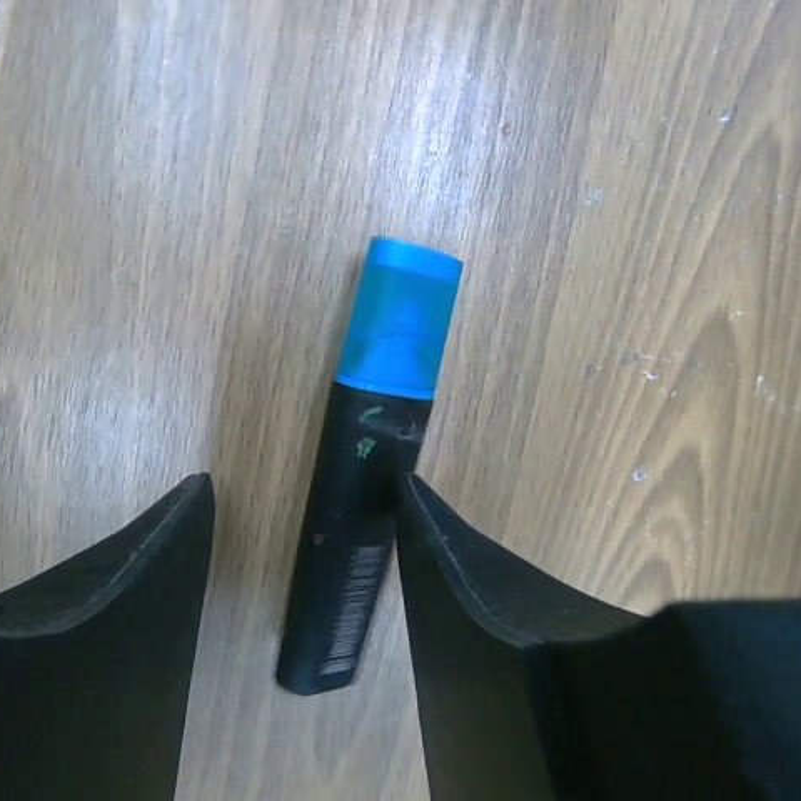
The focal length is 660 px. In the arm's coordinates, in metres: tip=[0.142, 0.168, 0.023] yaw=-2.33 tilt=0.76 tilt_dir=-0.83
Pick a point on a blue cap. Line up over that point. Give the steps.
Blue cap: pixel (403, 307)
Spot straight below the gripper: (301, 487)
Offset right in the image ≈ 0.022 m
Offset up in the image ≈ 0.040 m
Image right, in the arm's axes = (cos(yaw), sin(yaw)) = (cos(-2.33), sin(-2.33)) = (-0.688, -0.725)
Image up, in the arm's axes = (-sin(yaw), cos(yaw)) = (0.725, -0.688)
Move = offset right · image right + offset up · image up = 0.022 · (-0.688, -0.725) + 0.040 · (0.725, -0.688) = (0.014, -0.043) m
Goal = tip + move = (0.142, 0.168) + (0.014, -0.043) = (0.156, 0.125) m
Distance to move = √(0.014² + (-0.043)²) = 0.045 m
Lined up before the move (within 0.02 m)? 0.045 ≥ 0.02, so no
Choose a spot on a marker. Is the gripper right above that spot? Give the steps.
Marker: pixel (381, 396)
Spot straight below the gripper: (301, 487)
Offset right in the image ≈ 0.018 m
Offset up in the image ≈ 0.022 m
Image right, in the arm's axes = (cos(yaw), sin(yaw)) = (cos(-2.33), sin(-2.33)) = (-0.688, -0.725)
Image up, in the arm's axes = (-sin(yaw), cos(yaw)) = (0.725, -0.688)
Move = offset right · image right + offset up · image up = 0.018 · (-0.688, -0.725) + 0.022 · (0.725, -0.688) = (0.004, -0.028) m
Goal = tip + move = (0.142, 0.168) + (0.004, -0.028) = (0.146, 0.140) m
Distance to move = √(0.004² + (-0.028)²) = 0.028 m
Lined up (within 0.02 m)? 0.028 ≥ 0.02, so no
